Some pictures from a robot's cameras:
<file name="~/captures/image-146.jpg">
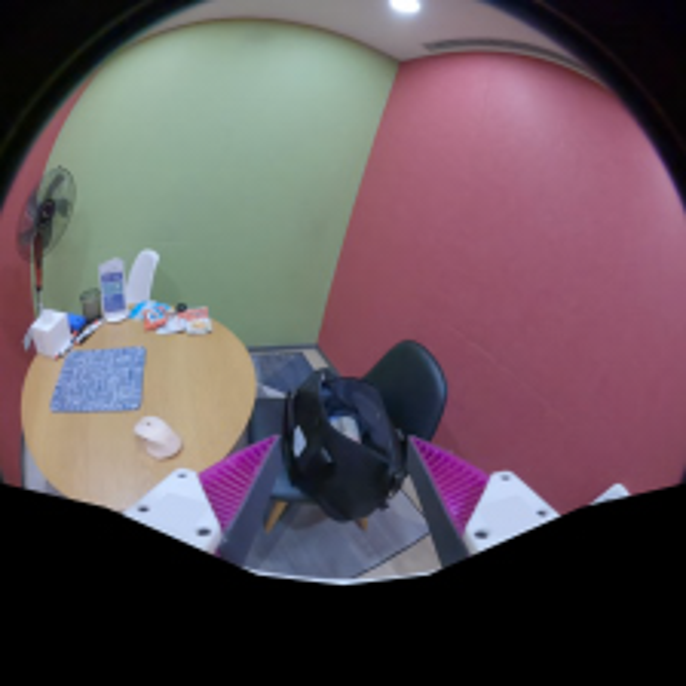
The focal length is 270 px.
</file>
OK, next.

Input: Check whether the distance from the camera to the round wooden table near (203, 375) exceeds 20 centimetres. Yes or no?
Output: Yes.
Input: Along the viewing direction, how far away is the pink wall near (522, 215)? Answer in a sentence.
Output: In this image, the depth of the pink wall near (522, 215) is roughly 81.7 centimetres.
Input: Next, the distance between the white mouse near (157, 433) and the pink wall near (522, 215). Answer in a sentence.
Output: The distance of the white mouse near (157, 433) from the pink wall near (522, 215) is about 134.1 centimetres.
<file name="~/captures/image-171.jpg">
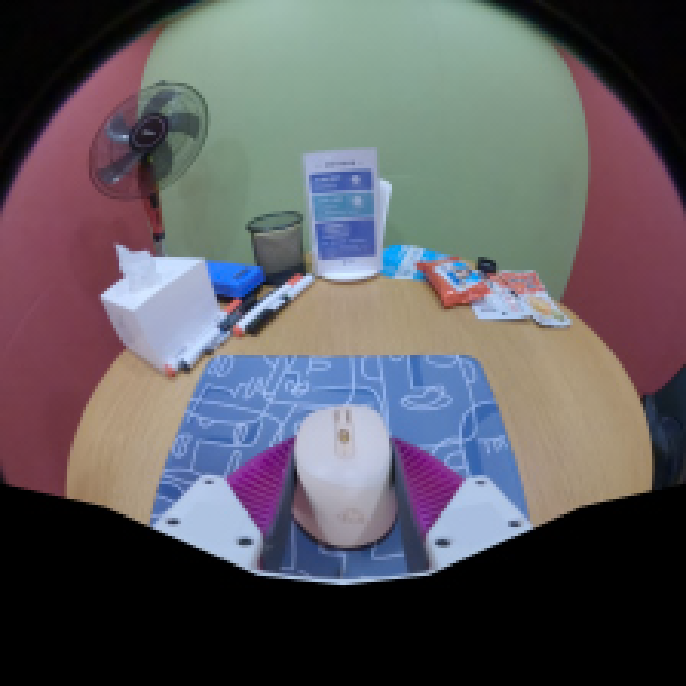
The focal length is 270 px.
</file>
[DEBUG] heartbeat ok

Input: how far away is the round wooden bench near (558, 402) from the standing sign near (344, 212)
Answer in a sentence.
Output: distance from the standing sign near (344, 212) to the round wooden bench near (558, 402) is roughly 37.2 centimetres
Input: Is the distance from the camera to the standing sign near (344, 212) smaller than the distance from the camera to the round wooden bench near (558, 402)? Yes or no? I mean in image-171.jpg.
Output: No.
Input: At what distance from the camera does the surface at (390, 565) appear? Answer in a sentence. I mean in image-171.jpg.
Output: Relative to the camera, the surface at (390, 565) sits at a depth of 12.9 centimetres.
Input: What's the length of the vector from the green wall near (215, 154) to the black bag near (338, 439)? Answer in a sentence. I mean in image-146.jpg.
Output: Between the green wall near (215, 154) and the black bag near (338, 439), the distance is 154.5 centimetres.
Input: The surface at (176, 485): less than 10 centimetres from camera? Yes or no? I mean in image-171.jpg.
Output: No.
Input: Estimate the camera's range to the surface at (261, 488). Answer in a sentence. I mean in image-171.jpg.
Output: The range from the camera to the surface at (261, 488) is 9.9 centimetres.
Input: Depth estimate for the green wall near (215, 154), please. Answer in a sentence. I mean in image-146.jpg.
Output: The green wall near (215, 154) is at a depth of 109.2 centimetres.
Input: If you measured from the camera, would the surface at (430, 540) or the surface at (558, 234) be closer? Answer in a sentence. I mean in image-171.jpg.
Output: Between the surface at (430, 540) and the surface at (558, 234), the lens is nearest to the surface at (430, 540).
